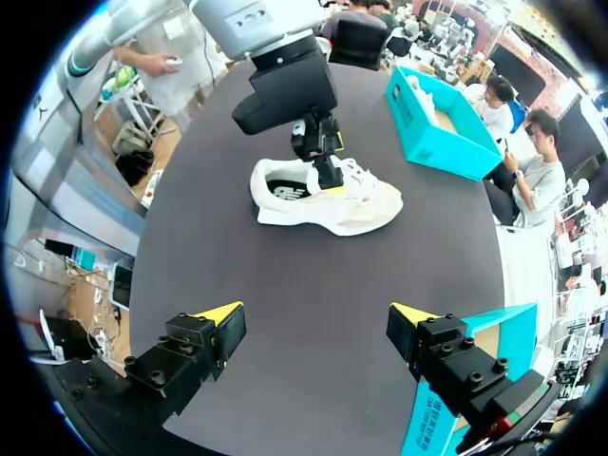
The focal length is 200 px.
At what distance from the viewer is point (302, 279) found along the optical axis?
0.350 metres

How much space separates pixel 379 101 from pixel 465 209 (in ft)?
1.508

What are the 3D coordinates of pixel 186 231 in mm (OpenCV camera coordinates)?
(-274, -5, 356)

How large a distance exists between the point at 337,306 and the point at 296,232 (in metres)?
0.157

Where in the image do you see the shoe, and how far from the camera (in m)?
(367,204), 0.329 m

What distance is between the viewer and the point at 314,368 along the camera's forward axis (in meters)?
0.298

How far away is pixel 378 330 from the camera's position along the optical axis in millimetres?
330

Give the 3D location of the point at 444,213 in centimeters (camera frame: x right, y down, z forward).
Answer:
(32.0, -5.2, 43.1)

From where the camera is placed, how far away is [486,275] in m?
0.388

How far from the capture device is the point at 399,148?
48.7cm

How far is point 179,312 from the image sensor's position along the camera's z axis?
0.986 ft

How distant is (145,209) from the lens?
25.34 inches

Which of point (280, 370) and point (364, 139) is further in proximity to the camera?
point (364, 139)

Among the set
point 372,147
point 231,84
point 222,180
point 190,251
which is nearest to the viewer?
point 190,251

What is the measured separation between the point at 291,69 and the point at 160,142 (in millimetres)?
2068

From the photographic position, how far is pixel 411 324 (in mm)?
82

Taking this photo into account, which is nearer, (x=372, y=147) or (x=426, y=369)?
(x=426, y=369)

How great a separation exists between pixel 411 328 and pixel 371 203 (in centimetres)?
27.3
